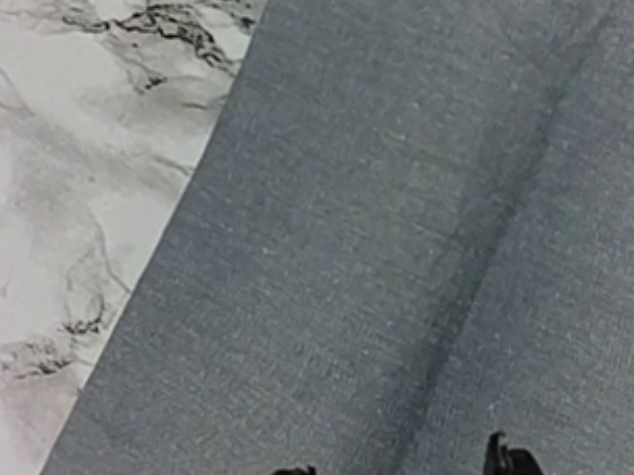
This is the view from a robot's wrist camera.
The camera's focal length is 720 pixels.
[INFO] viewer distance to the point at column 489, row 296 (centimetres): 19.5
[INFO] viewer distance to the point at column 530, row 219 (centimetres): 19.3
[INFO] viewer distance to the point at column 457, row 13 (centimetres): 20.0
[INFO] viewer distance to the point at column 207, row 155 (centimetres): 22.1
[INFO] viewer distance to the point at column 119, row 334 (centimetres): 22.6
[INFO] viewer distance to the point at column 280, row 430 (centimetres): 21.0
